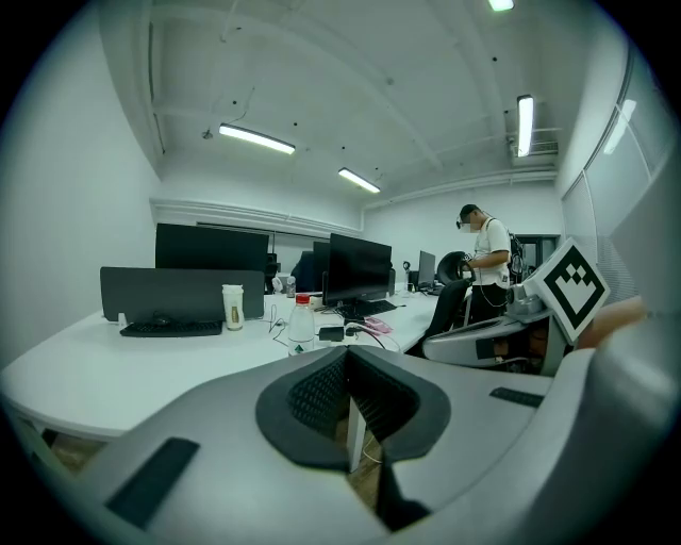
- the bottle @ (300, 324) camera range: 13 inches.
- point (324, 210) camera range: 159 inches.
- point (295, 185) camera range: 137 inches.
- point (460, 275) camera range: 30 inches.
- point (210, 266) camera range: 28 inches.
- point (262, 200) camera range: 119 inches.
